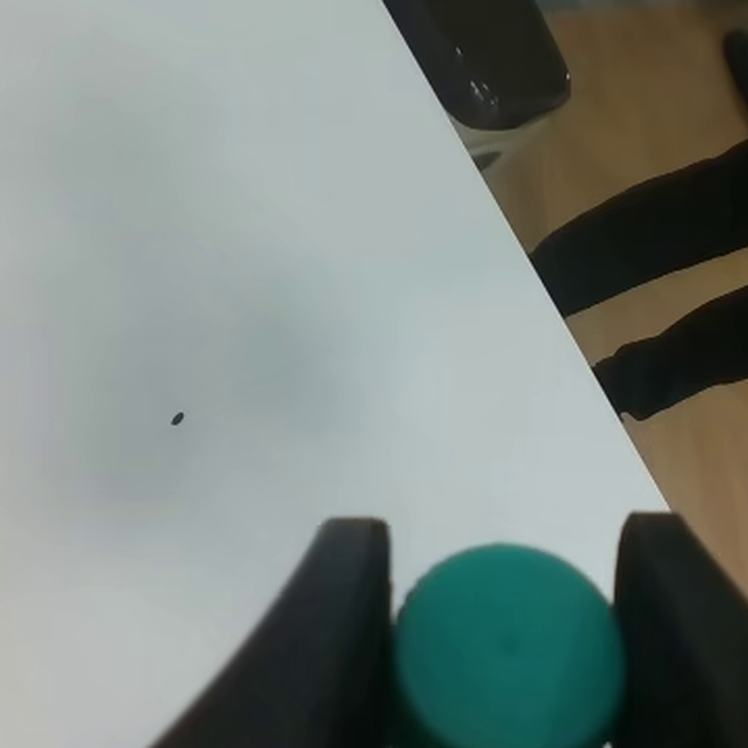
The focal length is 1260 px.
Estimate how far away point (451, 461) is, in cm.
58.6
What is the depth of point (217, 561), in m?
0.453
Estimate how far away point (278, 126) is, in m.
0.608
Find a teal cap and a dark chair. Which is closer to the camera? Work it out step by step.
Teal cap: pixel (509, 665), depth ≈ 10.4 cm
Dark chair: pixel (455, 3), depth ≈ 118.2 cm
Comparison: 10.4 < 118.2
Closer to the camera: teal cap
